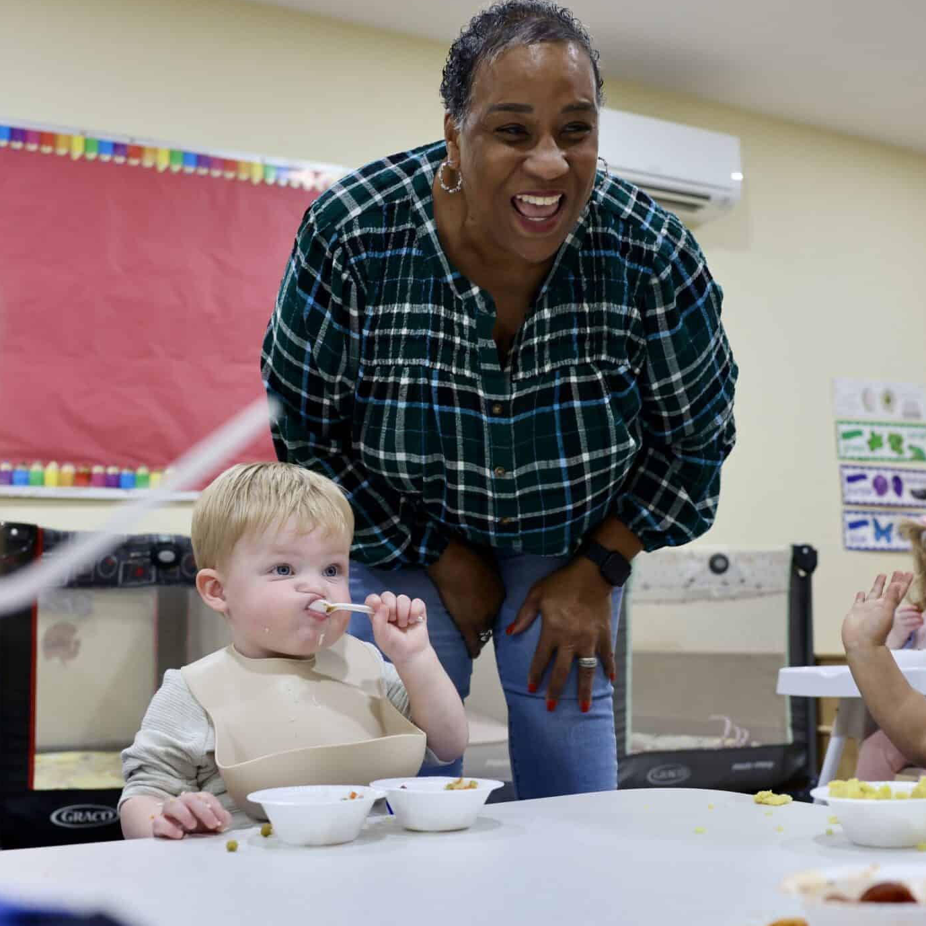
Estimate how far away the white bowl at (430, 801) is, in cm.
110.2
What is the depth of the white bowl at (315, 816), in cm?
104.2
